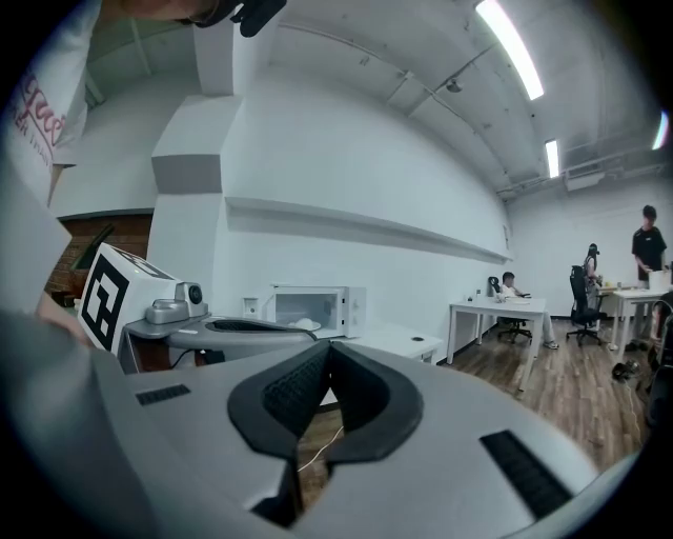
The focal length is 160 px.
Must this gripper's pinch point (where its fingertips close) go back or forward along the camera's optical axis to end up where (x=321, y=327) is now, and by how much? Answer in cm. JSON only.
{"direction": "forward", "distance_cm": 64.8}

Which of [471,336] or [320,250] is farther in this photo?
[471,336]

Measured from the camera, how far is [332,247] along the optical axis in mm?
1112

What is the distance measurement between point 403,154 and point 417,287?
130.6cm

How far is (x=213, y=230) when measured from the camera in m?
0.675

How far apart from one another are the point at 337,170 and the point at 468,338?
105.49 inches

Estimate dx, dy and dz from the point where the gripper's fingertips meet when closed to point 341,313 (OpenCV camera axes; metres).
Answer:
(0.032, 0.171, 0.632)

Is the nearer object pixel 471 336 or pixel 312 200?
pixel 312 200

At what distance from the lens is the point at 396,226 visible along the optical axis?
1.244 m

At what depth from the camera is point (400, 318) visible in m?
1.293

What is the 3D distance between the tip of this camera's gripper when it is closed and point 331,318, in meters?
0.718

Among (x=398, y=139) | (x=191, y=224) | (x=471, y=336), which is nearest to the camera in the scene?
(x=191, y=224)

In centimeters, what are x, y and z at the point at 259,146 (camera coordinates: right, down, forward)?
(-48.2, -75.0, 80.5)

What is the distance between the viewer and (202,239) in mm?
650

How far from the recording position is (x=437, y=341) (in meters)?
0.641

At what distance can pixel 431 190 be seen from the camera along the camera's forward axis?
1400 mm

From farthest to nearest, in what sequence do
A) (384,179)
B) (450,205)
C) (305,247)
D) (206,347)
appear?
(450,205), (384,179), (305,247), (206,347)

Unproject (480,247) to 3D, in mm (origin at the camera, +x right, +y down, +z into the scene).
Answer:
(2076, -262, 1822)

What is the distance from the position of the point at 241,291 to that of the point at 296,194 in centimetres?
66.4

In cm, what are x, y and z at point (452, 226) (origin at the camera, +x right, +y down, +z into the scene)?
(127.6, -42.9, 148.5)

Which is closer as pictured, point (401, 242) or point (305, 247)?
point (305, 247)

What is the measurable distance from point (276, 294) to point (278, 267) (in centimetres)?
36.4

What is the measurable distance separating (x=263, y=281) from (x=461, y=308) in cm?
198.3

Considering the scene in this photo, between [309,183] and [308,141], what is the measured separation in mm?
356

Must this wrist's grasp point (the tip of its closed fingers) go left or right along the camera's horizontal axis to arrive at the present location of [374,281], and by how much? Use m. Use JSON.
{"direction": "right", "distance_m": 0.312}

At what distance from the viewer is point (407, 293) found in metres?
1.346

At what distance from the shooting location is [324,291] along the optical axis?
2.341ft
